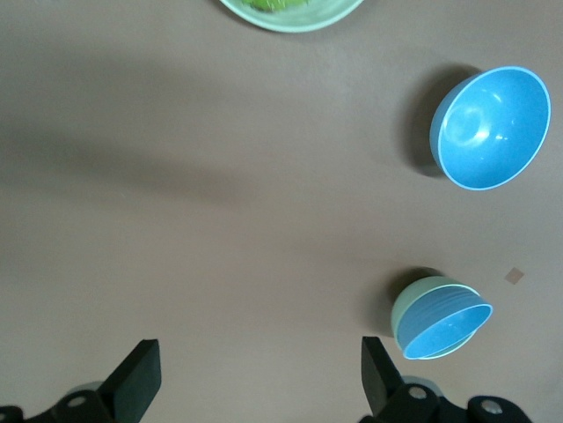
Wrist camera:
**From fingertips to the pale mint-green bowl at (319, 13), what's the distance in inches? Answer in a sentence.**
The gap from the gripper tips to the pale mint-green bowl at (319, 13) is around 12.2 inches.

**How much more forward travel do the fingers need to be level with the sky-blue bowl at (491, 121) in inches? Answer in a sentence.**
The sky-blue bowl at (491, 121) lies ahead of the gripper tips, along the gripper axis, by 10.1 inches.

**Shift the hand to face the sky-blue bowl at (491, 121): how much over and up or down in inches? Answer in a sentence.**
The lateral and vertical move bringing the gripper in line with the sky-blue bowl at (491, 121) is 10.2 inches to the right and 6.0 inches up.

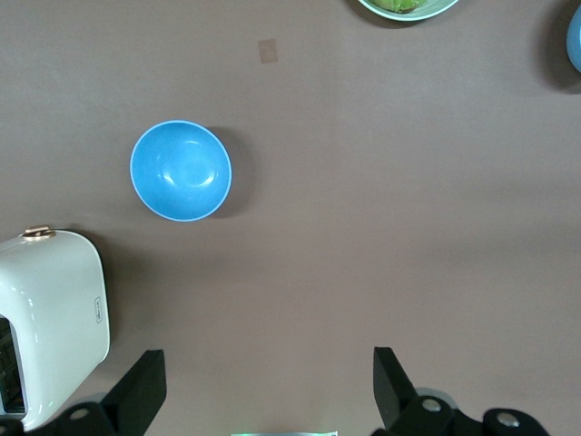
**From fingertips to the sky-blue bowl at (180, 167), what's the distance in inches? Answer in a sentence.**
The gap from the gripper tips to the sky-blue bowl at (180, 167) is around 15.9 inches.

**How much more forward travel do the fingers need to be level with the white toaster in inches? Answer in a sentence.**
The white toaster lies ahead of the gripper tips, along the gripper axis, by 10.5 inches.

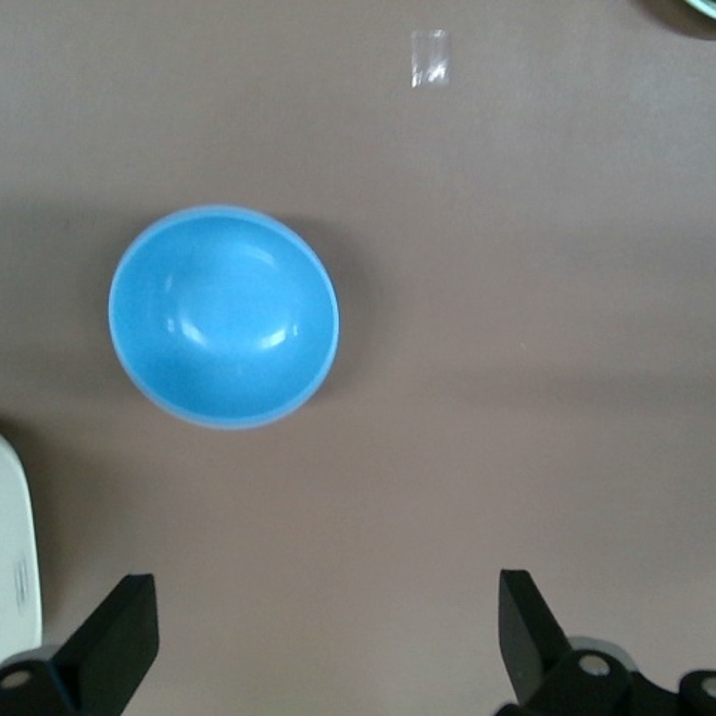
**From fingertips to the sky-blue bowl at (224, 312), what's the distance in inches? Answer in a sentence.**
The gap from the gripper tips to the sky-blue bowl at (224, 312) is around 10.1 inches.

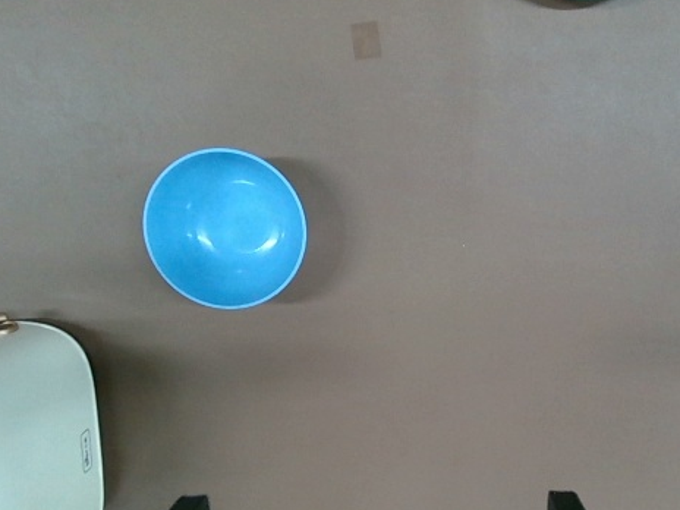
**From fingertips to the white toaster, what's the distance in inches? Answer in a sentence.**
The gap from the gripper tips to the white toaster is around 16.4 inches.

